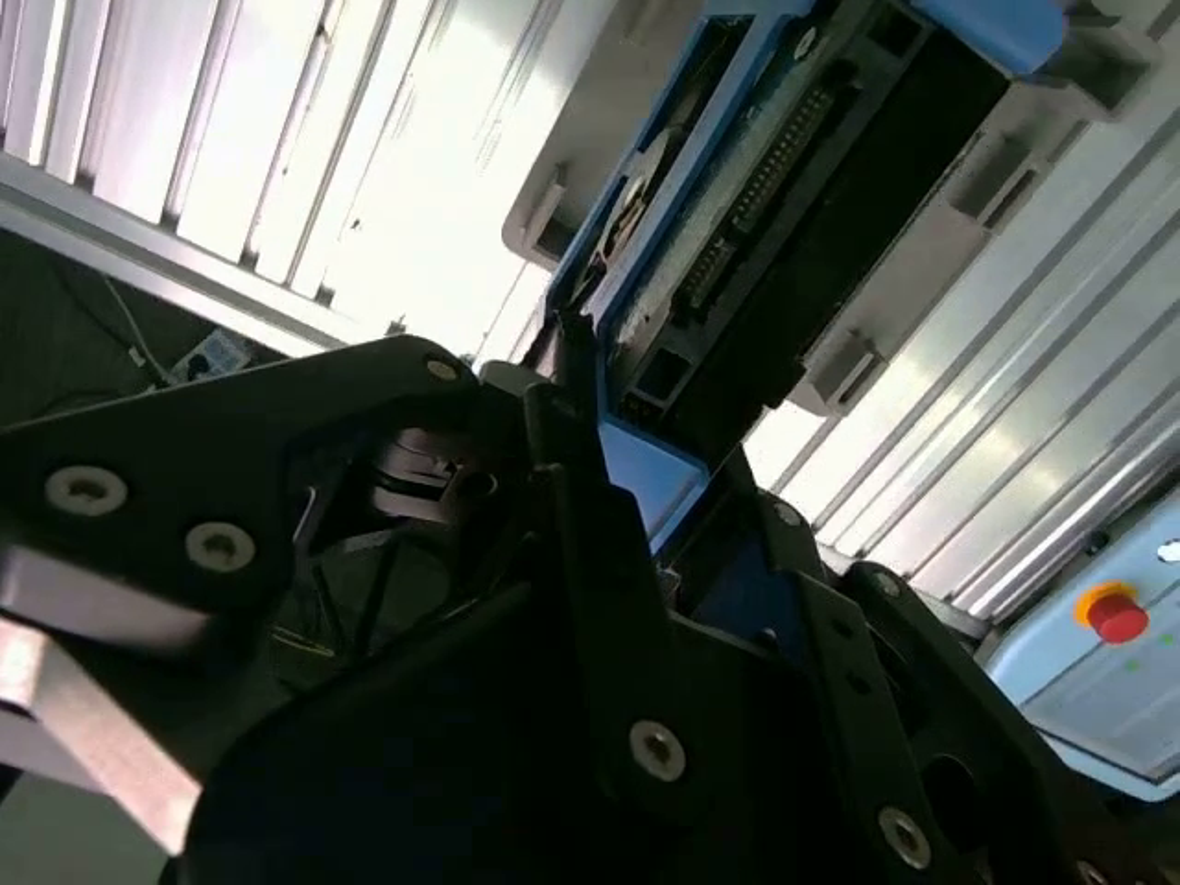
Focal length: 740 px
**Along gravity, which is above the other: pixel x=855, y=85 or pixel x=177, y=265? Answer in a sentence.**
Pixel x=855, y=85 is higher.

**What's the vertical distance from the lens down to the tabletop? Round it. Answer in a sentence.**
It's 0.37 m up.

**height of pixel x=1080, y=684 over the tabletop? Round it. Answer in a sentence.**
Its height is 0.03 m.

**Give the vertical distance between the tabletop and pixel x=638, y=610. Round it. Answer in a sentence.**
Its height is 0.31 m.

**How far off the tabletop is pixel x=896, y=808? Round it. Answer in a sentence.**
Its height is 0.32 m.

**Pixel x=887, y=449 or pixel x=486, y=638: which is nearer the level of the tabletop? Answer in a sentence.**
Pixel x=887, y=449 is lower.

